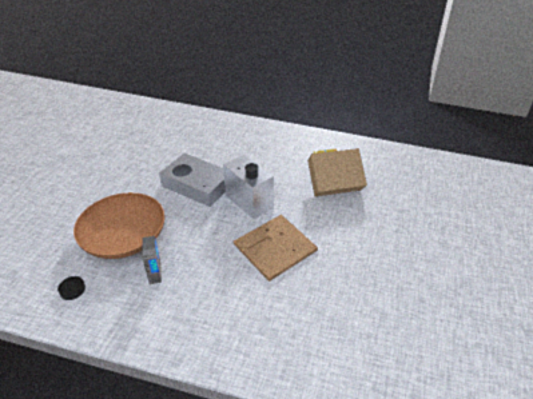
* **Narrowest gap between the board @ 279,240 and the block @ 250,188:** 1.0 inches
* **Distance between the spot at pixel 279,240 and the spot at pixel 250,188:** 3.9 inches
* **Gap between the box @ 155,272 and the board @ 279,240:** 4.6 inches
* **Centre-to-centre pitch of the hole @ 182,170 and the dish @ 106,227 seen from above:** 6.0 inches
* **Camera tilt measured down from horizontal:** 43 degrees
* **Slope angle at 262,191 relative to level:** 89 degrees
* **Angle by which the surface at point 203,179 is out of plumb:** 90 degrees
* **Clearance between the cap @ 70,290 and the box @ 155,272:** 3.5 inches
